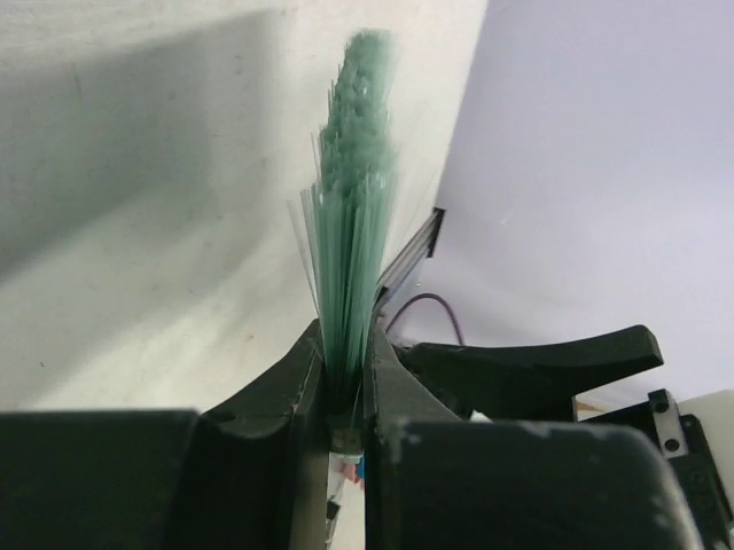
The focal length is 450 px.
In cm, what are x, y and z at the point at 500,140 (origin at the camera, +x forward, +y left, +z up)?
(60.3, -18.2, 18.8)

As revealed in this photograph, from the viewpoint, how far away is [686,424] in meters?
0.197

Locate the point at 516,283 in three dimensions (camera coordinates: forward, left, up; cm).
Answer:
(70.9, -23.9, -0.5)

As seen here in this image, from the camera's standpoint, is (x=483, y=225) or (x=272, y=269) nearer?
(x=272, y=269)

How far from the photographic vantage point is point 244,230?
0.763 feet

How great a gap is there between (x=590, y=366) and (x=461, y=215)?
495 millimetres

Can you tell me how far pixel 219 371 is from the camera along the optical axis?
0.267 m

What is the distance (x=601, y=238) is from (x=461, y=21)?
35.5cm

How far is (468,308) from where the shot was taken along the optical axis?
775 millimetres

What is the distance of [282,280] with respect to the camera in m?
0.295

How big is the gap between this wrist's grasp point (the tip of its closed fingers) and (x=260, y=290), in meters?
0.138

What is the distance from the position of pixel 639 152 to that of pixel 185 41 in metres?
0.556

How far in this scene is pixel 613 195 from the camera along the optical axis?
0.578 meters

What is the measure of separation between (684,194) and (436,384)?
483mm

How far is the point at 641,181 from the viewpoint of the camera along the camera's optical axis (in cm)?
55.5

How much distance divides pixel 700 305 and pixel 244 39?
67.2cm

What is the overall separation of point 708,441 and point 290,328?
0.253m

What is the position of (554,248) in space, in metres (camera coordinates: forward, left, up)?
(0.652, -0.275, 0.047)

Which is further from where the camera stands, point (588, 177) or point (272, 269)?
point (588, 177)

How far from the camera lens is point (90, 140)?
0.135m

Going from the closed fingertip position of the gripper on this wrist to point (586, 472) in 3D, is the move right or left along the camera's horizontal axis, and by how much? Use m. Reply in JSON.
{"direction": "right", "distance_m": 0.021}

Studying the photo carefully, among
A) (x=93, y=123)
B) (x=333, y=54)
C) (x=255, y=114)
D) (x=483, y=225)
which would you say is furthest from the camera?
(x=483, y=225)

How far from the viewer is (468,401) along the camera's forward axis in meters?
0.250

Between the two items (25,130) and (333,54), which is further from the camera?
(333,54)

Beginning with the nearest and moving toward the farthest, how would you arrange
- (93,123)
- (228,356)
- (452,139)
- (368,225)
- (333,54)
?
(368,225), (93,123), (333,54), (228,356), (452,139)

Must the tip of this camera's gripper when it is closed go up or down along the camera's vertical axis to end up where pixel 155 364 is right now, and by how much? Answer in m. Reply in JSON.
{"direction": "down", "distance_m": 0.022}

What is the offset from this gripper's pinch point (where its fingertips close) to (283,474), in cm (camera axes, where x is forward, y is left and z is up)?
(-8.1, 0.7, -1.3)
